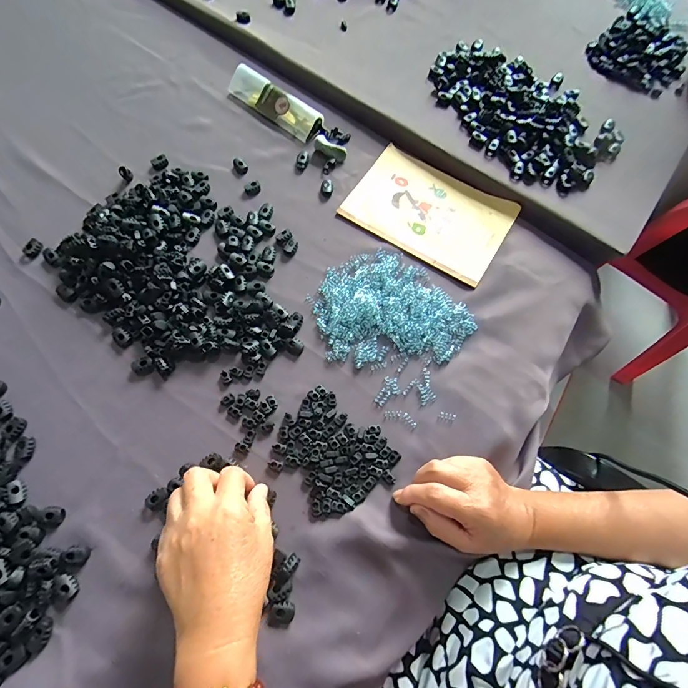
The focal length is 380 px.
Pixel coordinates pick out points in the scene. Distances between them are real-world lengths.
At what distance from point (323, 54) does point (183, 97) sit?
230mm

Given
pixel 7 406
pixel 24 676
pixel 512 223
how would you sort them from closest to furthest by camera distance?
pixel 24 676
pixel 7 406
pixel 512 223

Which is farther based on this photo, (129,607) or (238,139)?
(238,139)

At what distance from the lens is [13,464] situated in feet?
1.230

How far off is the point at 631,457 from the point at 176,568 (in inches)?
47.64

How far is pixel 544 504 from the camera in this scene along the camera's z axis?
37.8 cm

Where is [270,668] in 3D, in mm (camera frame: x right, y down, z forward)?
(-63, 276, 319)

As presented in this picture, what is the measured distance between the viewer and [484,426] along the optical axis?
0.414 meters

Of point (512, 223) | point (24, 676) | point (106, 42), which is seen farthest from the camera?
point (106, 42)

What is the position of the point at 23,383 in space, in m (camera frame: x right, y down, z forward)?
(-0.346, 0.043, 0.406)

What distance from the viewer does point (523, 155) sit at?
1.714ft

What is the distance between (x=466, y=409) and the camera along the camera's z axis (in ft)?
1.362

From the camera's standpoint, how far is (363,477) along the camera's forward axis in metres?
0.387

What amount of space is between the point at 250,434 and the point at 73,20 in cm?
75.1

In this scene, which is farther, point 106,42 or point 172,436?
point 106,42

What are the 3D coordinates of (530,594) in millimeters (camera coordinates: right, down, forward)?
(174, 233, 350)

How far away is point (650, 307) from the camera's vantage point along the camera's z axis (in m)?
1.007

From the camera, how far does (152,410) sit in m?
0.403

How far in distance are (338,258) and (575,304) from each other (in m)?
0.308

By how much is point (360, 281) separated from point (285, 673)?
39.0 centimetres

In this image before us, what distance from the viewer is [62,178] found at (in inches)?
20.01

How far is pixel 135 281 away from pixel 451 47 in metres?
0.607
